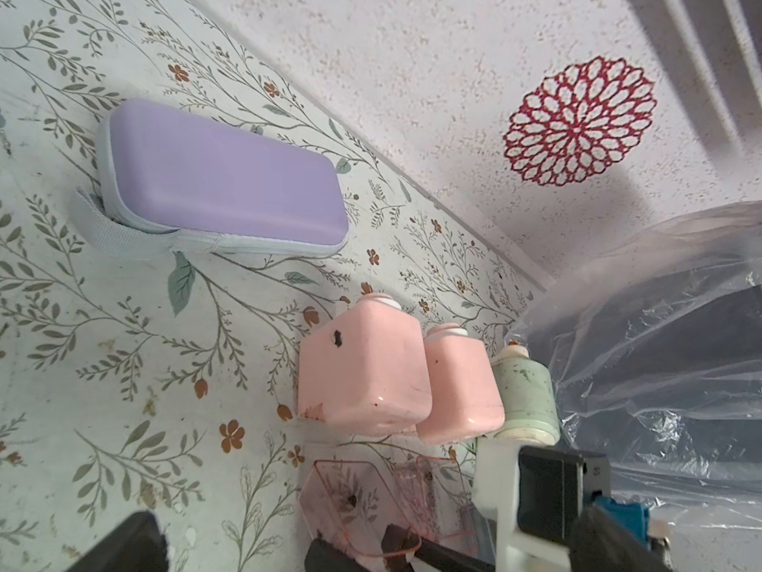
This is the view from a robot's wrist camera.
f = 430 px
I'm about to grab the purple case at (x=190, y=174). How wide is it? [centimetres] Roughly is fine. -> around 7 cm
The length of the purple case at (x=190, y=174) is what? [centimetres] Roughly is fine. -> around 16 cm
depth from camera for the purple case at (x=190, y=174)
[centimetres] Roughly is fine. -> around 24 cm
